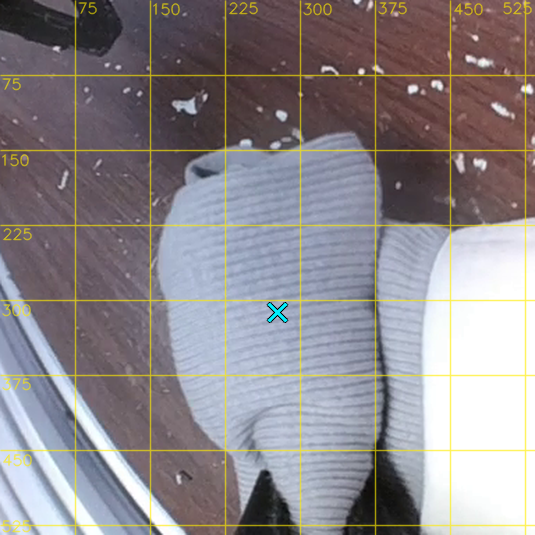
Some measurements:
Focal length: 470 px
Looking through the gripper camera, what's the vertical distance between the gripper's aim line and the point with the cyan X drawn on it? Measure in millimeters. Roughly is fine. 44 mm up.
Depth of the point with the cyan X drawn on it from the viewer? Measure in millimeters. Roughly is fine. 76 mm.
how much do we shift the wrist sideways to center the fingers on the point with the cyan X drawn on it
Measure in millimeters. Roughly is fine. 7 mm left.
